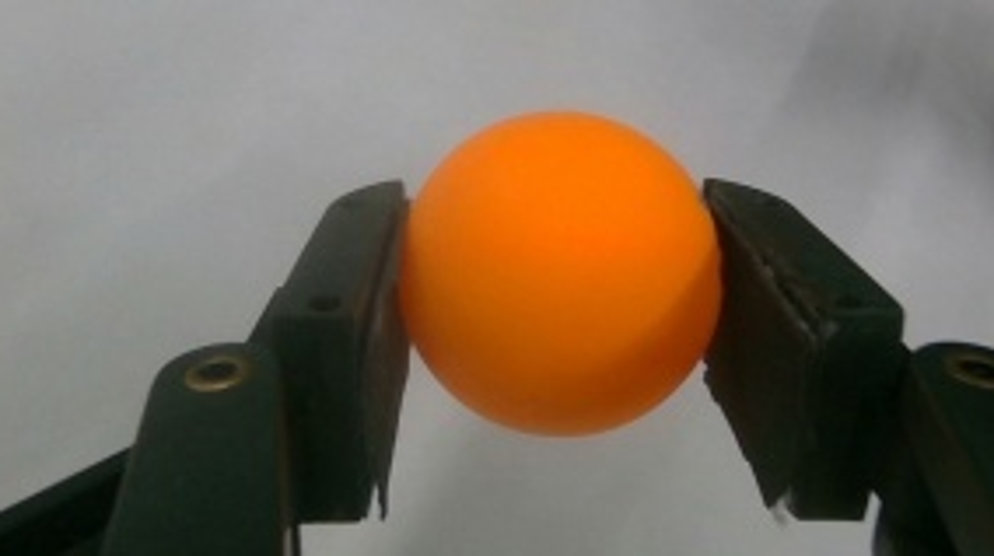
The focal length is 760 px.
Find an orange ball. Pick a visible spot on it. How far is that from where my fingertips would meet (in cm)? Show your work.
Where the fingertips would meet: pixel (549, 239), depth: about 11.2 cm
Orange ball: pixel (558, 284), depth: about 7.0 cm
Ahead = object depth - fingertip depth = 7.0 - 11.2 = -4.2 cm
Right of the fingertips: about -0.3 cm
Down from the fingertips: about 0.2 cm
Straight-line distance = sqrt(ahead^2 + right^2 + down^2) = sqrt((-4.2)^2 + (-0.3)^2 + 0.2^2) = 4.2 cm
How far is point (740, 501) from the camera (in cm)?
18.6
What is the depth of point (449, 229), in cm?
7.6
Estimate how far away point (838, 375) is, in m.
0.061
